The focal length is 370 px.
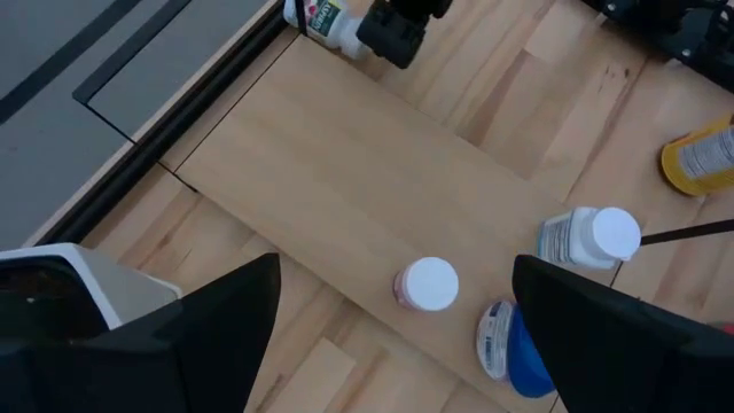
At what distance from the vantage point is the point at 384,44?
31.4cm

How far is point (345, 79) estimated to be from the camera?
0.386m

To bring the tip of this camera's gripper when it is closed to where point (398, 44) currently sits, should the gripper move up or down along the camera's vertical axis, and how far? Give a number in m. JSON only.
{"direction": "up", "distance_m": 0.158}

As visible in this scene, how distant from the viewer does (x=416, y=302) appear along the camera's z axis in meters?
0.260

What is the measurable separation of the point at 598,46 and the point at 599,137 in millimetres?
129

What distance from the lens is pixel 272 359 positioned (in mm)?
358

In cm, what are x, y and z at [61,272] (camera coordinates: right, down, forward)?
(-20.1, 4.1, 23.9)

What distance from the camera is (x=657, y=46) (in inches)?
18.19

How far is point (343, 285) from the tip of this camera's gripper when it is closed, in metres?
0.233

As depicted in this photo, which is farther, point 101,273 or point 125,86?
point 125,86

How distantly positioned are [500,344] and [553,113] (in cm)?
30.4

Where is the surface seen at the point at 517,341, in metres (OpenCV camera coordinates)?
(0.102, 0.090, 0.254)

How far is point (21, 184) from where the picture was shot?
3.927 ft

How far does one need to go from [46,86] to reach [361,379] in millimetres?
1567

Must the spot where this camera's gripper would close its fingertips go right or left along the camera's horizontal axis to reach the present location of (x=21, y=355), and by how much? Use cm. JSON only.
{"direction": "left", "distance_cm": 4.2}

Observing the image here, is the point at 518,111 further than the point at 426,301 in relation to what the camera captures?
Yes

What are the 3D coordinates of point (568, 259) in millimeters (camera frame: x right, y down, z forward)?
(165, 42, 308)

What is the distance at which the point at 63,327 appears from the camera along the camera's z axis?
0.229 metres

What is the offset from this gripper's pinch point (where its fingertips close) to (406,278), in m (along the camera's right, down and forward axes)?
(0.016, 0.030, 0.157)

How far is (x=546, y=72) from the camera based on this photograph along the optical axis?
0.460 m

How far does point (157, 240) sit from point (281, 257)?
0.417 ft

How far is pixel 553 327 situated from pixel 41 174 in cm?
159.2

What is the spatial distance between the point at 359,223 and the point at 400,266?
5.6 cm

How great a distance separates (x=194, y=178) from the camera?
13.68 inches

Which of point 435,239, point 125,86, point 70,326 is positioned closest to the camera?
point 70,326

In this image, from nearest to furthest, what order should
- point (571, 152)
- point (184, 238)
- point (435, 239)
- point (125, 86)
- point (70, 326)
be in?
point (70, 326)
point (435, 239)
point (184, 238)
point (571, 152)
point (125, 86)
